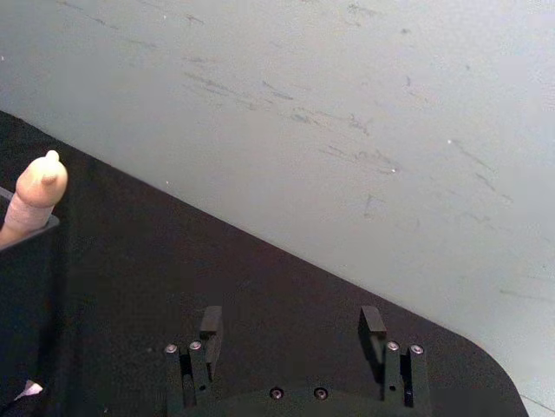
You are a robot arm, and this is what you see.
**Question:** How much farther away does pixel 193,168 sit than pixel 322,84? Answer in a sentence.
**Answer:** Pixel 193,168 is more remote from the camera than pixel 322,84 by 8.2 centimetres.

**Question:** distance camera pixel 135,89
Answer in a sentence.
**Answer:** Relative to the camera, pixel 135,89 sits at a depth of 43.4 centimetres.

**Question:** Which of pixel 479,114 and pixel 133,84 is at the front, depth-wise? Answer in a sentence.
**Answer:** Looking at pixel 479,114 and pixel 133,84, the camera sits closer to pixel 479,114.

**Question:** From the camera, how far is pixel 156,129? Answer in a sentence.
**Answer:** Seen from the camera, pixel 156,129 lies at a depth of 44.6 centimetres.

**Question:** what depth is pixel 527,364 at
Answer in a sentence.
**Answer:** From the lens, pixel 527,364 is about 41.5 centimetres away.

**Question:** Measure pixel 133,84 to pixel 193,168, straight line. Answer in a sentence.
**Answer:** The distance from pixel 133,84 to pixel 193,168 is 12.9 centimetres.

